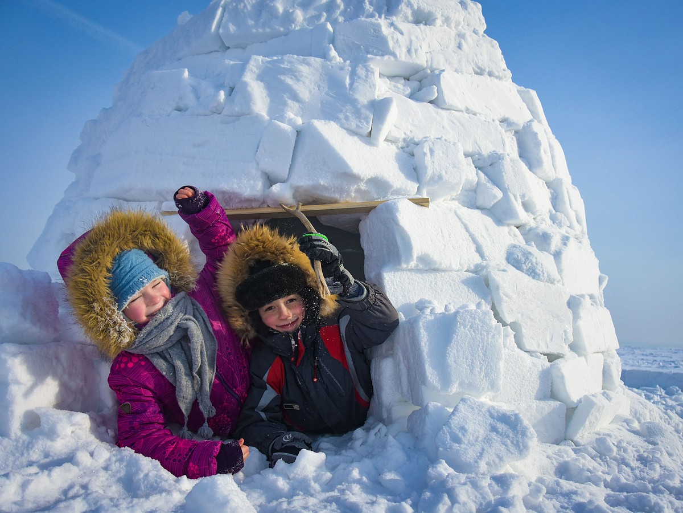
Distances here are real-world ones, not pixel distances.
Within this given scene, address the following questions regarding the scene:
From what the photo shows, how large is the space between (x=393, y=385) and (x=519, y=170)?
5.20ft

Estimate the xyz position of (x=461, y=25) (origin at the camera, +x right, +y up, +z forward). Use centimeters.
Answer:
(84, 163, 299)

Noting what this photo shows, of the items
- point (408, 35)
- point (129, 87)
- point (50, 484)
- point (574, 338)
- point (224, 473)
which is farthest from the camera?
point (129, 87)

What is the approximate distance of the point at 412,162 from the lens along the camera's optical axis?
2.46m

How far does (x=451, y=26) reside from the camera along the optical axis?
294 cm

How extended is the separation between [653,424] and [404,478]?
4.76ft

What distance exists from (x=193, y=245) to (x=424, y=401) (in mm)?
1501

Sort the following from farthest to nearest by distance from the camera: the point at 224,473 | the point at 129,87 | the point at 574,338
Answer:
the point at 129,87 > the point at 574,338 > the point at 224,473

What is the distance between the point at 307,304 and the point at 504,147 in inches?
68.4

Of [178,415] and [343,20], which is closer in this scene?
[178,415]

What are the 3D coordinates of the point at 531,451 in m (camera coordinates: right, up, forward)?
(0.62, -0.63, 1.38)

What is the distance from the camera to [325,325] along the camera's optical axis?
2.02 metres

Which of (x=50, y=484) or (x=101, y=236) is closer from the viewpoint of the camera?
(x=50, y=484)

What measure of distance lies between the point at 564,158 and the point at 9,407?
351 centimetres

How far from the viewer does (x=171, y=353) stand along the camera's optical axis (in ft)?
5.69

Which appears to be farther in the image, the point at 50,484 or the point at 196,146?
the point at 196,146

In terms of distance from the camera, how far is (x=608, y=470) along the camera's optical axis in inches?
60.4

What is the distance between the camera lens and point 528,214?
103 inches

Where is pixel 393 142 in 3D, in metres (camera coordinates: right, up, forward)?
(0.30, 0.67, 2.50)

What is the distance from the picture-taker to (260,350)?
6.59 ft

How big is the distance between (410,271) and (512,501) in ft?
3.80

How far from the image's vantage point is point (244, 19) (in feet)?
9.16

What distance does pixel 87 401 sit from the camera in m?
1.83
